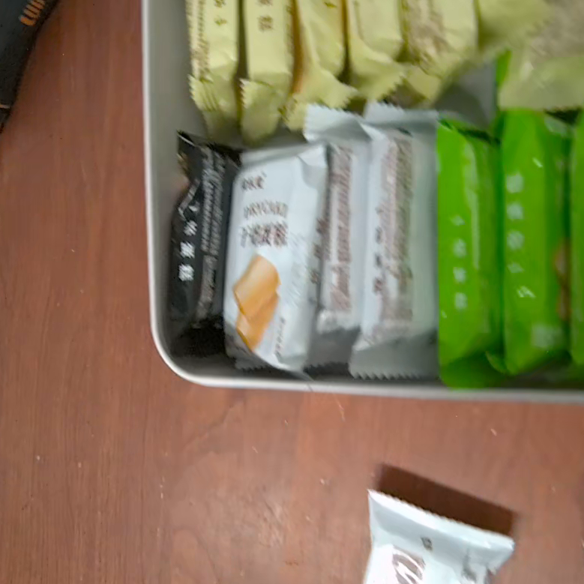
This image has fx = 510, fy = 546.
Operator: I'm curious how wide the cookie is.
Options: 3 cm | 2 cm | 4 cm
Robot: 2 cm
Operator: Find the real distance, not the image one, between the box at x=151, y=133 and the cookie at x=466, y=226.
Options: 12 cm | 17 cm | 25 cm
Robot: 12 cm
Operator: Where along the depth axis is the cookie, counting from the camera?
Options: 26 cm | 15 cm | 9 cm | 45 cm
Robot: 15 cm
